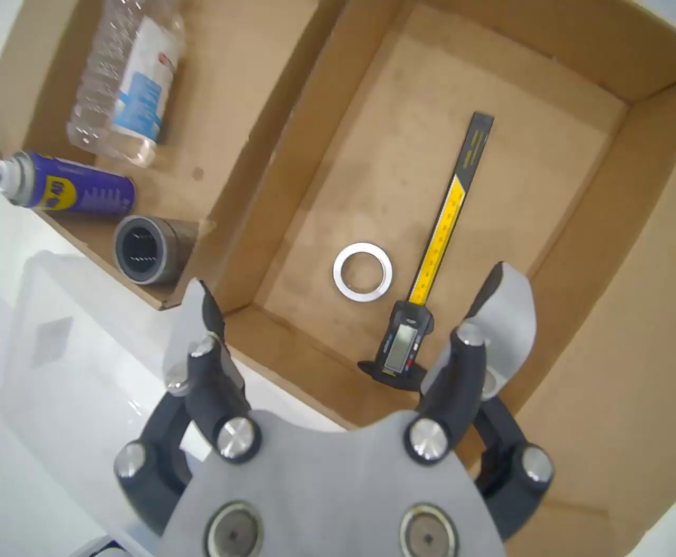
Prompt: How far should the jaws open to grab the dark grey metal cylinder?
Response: roughly 5.8 cm

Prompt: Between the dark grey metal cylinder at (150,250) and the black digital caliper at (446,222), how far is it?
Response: That's roughly 23.6 cm.

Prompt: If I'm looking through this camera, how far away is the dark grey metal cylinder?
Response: Approximately 19.4 cm.

